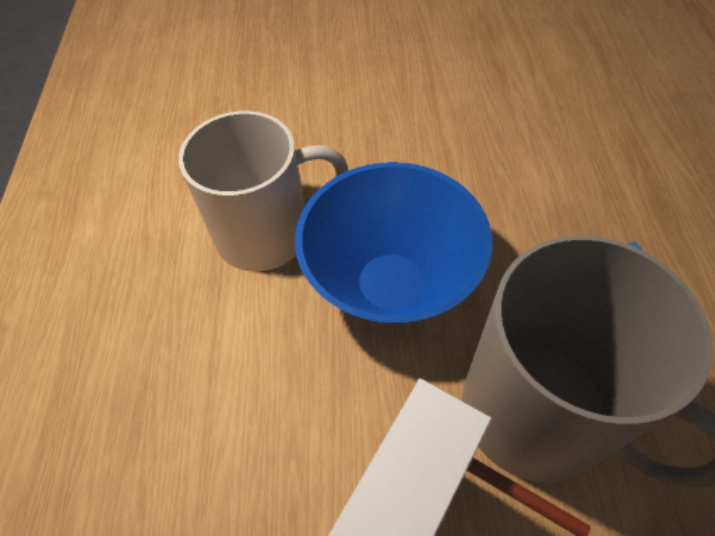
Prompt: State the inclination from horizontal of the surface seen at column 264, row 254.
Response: 90°

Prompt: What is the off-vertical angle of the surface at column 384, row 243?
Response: 35°

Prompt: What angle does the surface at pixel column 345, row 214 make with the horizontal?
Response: 59°

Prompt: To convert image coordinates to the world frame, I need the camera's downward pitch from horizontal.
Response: 58°

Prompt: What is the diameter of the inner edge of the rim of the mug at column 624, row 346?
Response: 3.6 inches

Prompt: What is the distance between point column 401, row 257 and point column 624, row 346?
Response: 6.7 inches

